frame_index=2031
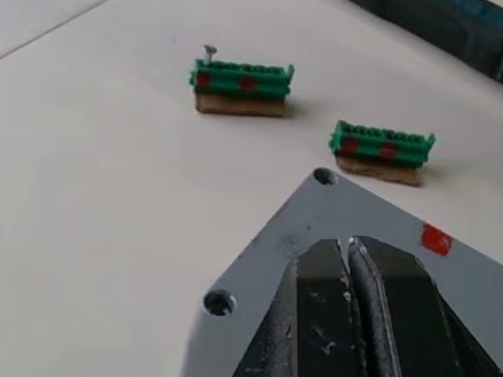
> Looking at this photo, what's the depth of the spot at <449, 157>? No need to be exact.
Approx. 311 millimetres
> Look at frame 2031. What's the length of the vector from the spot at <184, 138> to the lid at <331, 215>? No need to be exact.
Approx. 104 millimetres
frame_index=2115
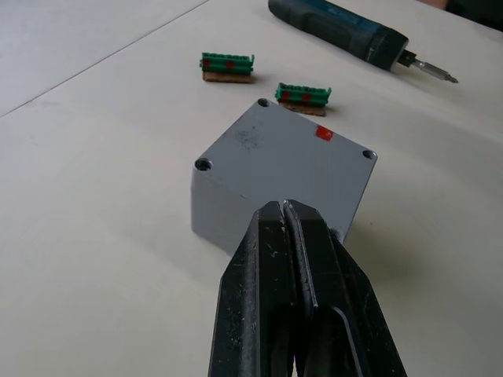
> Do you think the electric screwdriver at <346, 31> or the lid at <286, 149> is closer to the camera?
The lid
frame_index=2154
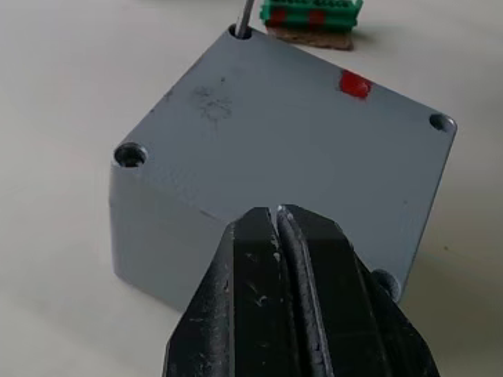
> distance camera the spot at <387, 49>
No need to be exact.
Approx. 268 millimetres
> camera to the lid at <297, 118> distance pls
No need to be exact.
Approx. 150 millimetres
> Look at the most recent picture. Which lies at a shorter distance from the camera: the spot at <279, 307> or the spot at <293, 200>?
The spot at <279, 307>
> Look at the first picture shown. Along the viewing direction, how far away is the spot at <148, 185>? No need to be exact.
Approx. 247 millimetres
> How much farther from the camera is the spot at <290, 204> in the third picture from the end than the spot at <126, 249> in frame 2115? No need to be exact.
27 millimetres
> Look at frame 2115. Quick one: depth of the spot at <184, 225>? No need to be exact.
Approx. 177 millimetres
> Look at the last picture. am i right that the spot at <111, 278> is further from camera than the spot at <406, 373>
Yes
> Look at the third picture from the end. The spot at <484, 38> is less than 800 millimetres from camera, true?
Yes
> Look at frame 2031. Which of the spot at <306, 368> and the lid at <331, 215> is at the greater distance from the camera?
The lid at <331, 215>
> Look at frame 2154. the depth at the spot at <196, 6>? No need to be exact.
Approx. 256 millimetres
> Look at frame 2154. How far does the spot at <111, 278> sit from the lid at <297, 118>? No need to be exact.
Approx. 74 millimetres
